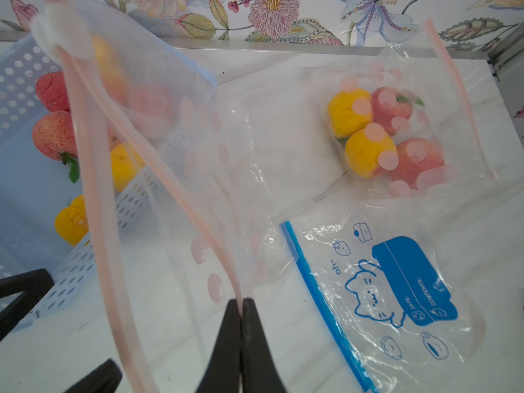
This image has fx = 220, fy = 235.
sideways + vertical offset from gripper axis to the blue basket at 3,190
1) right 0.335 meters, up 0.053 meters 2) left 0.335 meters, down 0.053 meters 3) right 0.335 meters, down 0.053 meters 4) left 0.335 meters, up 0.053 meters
2
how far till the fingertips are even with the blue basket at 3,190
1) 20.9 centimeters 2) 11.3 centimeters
1
